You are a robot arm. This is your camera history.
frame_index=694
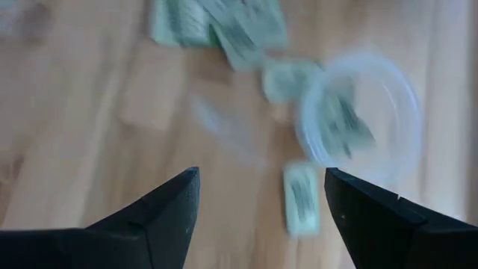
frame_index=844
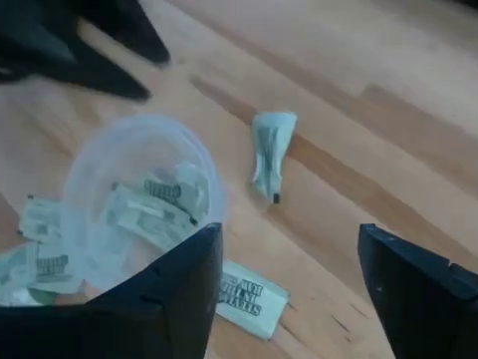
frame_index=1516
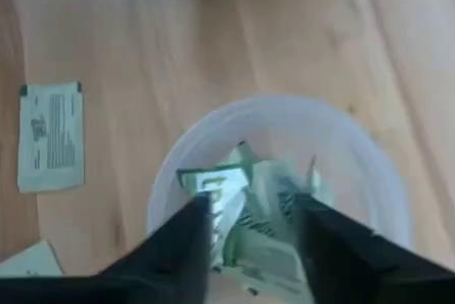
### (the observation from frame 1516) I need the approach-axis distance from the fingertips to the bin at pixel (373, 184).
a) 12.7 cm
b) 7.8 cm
b) 7.8 cm

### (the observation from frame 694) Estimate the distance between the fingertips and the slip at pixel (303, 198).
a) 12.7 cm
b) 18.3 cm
a) 12.7 cm

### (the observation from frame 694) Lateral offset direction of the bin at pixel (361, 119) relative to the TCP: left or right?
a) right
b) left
a) right

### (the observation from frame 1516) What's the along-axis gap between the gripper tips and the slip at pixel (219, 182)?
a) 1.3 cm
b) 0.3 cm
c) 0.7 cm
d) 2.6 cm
d) 2.6 cm

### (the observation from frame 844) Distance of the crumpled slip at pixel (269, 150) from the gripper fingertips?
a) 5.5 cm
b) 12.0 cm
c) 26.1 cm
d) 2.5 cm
b) 12.0 cm

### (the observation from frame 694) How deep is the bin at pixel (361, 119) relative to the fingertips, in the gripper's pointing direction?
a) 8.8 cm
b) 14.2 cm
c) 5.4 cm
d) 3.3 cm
b) 14.2 cm

